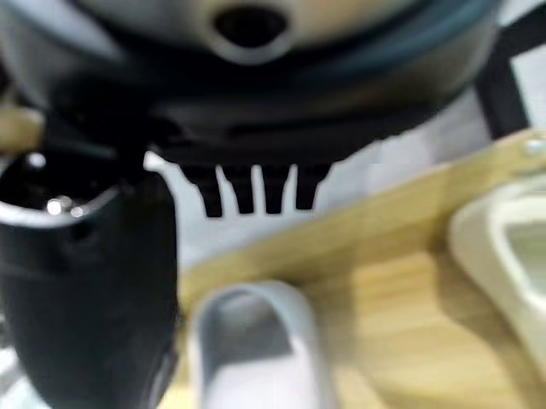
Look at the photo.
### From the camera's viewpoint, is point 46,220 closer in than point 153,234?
Yes

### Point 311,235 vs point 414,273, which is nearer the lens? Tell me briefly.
Point 414,273.

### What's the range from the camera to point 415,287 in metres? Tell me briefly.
0.210 m from the camera.

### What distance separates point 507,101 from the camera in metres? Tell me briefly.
The camera is 0.214 m from point 507,101.

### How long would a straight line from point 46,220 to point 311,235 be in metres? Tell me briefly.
About 0.260 m apart.

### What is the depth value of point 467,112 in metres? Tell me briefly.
Approximately 0.238 m.

